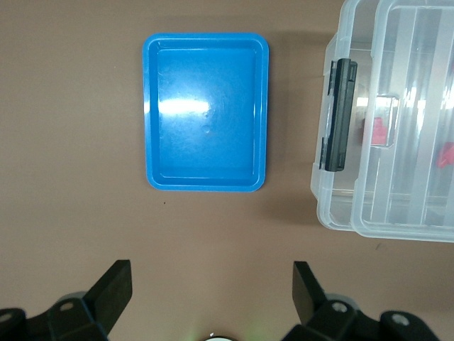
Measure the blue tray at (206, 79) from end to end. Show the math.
Actual span ~ 33.0 cm
Edges: (206, 33), (206, 190)
Apparent span = 190 - 33 = 157 px
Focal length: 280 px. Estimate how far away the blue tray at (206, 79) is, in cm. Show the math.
Distance from the camera = focal length * actual span / apparent span = 280 * 33.0 / 157 = 58.9 cm
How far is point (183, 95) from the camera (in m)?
0.61
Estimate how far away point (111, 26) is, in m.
0.59
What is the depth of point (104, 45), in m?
0.60
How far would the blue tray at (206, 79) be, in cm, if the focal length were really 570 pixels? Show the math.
Distance from the camera = focal length * actual span / apparent span = 570 * 33.0 / 157 = 119.8 cm
